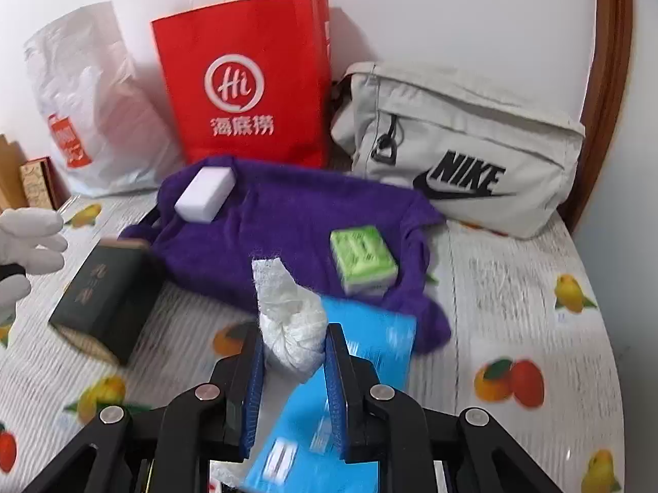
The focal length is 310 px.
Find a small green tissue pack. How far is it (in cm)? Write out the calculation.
Location: (368, 270)
Endpoints: (337, 269), (390, 253)
Size in the image = √((390 − 337)² + (269 − 253)²) = 55 px
True size ≈ 5.7 cm
Depth = focal length × true size ÷ size in the image = 310 × 5.7 ÷ 55 = 32.1 cm
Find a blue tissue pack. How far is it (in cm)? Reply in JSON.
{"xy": [300, 468], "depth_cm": 15.5}
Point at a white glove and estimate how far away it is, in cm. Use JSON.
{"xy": [26, 238], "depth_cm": 17.2}
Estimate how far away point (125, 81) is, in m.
0.384
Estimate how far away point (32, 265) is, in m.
0.180
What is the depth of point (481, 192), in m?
0.336
